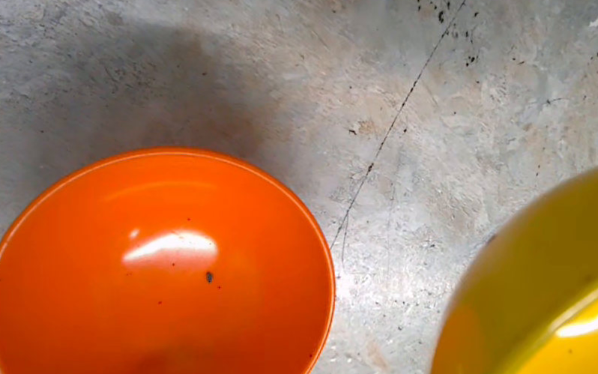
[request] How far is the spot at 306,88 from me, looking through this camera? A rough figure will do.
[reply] Approximately 24 centimetres
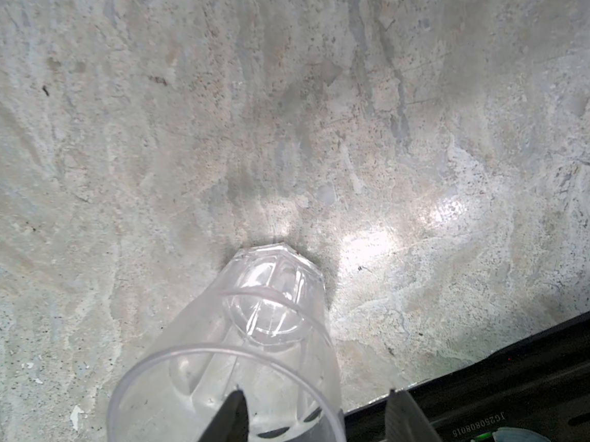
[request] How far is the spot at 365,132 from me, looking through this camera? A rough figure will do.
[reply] Approximately 17 centimetres
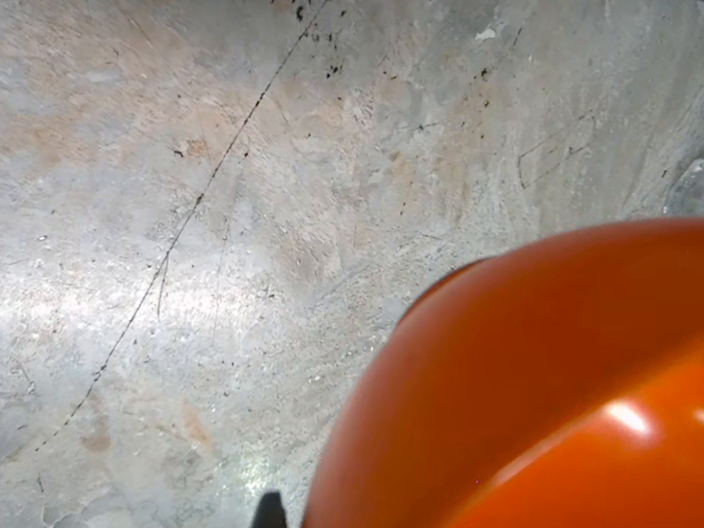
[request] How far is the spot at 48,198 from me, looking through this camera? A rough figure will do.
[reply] Approximately 18 centimetres
